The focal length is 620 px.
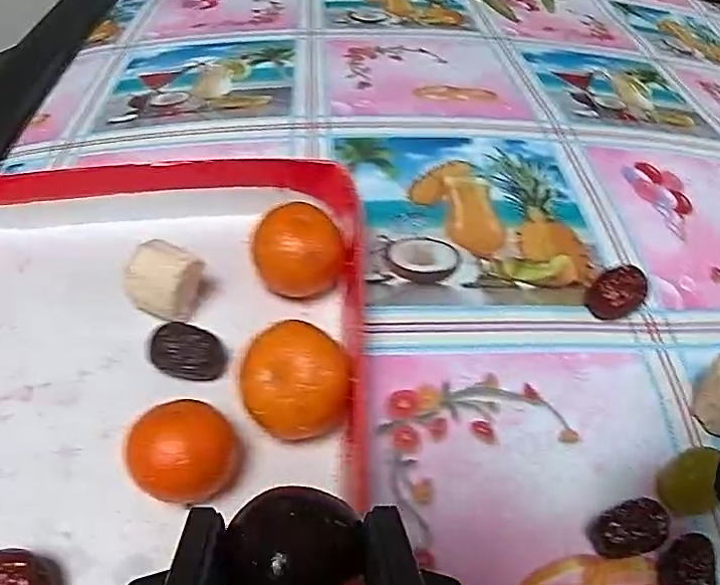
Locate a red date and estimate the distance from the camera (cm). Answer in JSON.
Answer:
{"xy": [10, 584], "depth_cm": 13.8}

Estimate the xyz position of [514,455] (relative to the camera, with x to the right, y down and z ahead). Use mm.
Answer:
(53, 54, 201)

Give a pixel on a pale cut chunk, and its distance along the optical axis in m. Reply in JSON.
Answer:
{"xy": [163, 277], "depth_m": 0.215}

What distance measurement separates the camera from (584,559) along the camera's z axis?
0.571 ft

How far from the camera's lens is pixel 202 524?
0.11 meters

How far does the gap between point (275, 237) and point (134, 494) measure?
0.341ft

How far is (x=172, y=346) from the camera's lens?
20.3 centimetres

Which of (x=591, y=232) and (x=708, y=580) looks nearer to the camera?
(x=708, y=580)

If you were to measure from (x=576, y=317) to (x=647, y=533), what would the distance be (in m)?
0.10

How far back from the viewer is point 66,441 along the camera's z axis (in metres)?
0.19

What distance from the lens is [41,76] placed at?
407 mm

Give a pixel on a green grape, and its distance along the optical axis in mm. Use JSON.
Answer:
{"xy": [686, 481], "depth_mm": 178}

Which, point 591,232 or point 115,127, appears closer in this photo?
point 591,232

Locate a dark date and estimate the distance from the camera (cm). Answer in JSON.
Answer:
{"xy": [186, 351], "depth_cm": 20.2}

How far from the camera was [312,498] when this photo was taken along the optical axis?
115mm

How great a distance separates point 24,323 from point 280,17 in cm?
34.6

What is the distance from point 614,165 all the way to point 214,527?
0.30 meters

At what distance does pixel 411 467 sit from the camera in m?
0.20

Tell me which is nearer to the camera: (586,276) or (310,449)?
(310,449)

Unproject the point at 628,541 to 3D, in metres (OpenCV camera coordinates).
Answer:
(0.084, 0.073, 0.166)

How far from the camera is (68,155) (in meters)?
0.33
